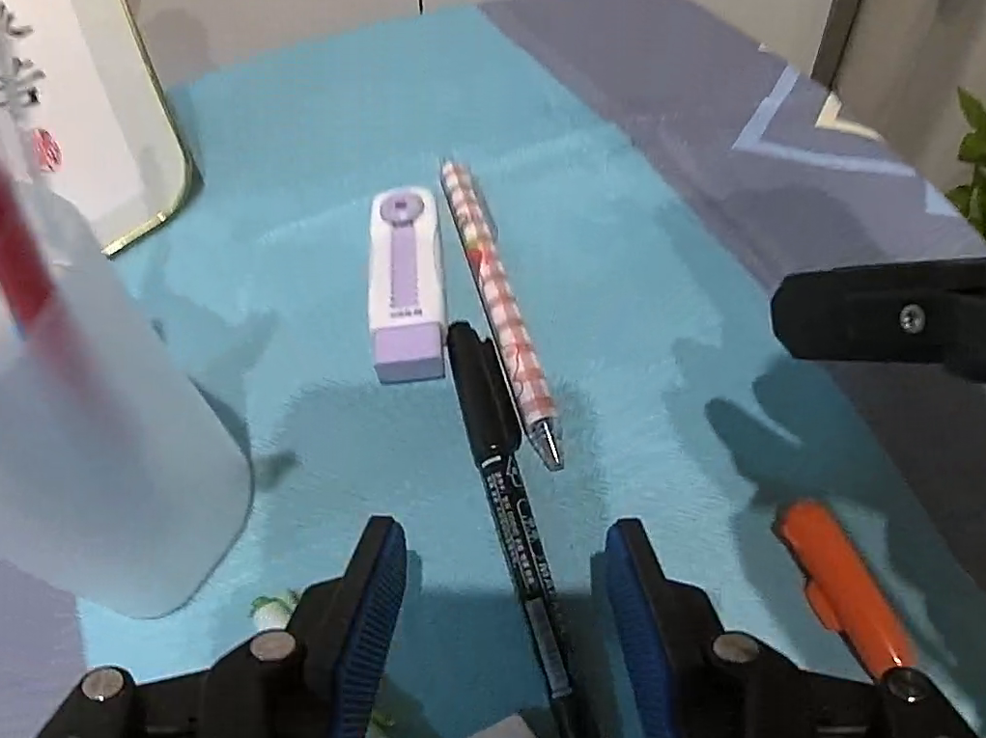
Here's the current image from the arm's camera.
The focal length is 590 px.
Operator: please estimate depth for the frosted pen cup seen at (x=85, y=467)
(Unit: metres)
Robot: 0.090 m.
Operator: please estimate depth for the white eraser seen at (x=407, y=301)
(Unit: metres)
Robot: 0.175 m.
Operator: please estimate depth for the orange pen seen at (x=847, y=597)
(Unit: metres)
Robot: 0.128 m.
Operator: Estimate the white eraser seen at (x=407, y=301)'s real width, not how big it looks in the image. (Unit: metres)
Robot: 0.023 m.
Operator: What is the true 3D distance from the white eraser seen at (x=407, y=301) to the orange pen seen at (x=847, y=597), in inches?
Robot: 5.9 in.
